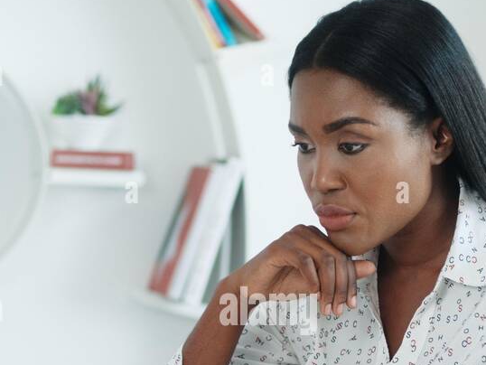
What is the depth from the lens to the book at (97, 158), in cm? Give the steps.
Edge pixels: (49, 158), (136, 162)
Actual size across the line of sight ≈ 18.0 cm
Size in pixels = sqrt((136 - 49)^2 + (162 - 158)^2) = 87 px
Focal length ≈ 1250 px
Distance = focal length * actual size / size in pixels = 1250 * 18.0 / 87 = 258.6 cm
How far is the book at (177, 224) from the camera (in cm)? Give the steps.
Edge pixels: (204, 165), (155, 294)
Actual size across the line of sight ≈ 29.0 cm
Size in pixels = sqrt((204 - 155)^2 + (294 - 165)^2) = 138 px
Distance = focal length * actual size / size in pixels = 1250 * 29.0 / 138 = 262.7 cm
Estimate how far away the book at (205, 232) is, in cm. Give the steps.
Edge pixels: (234, 158), (183, 304)
Actual size across the line of sight ≈ 31.8 cm
Size in pixels = sqrt((234 - 183)^2 + (304 - 158)^2) = 155 px
Distance = focal length * actual size / size in pixels = 1250 * 31.8 / 155 = 256.5 cm
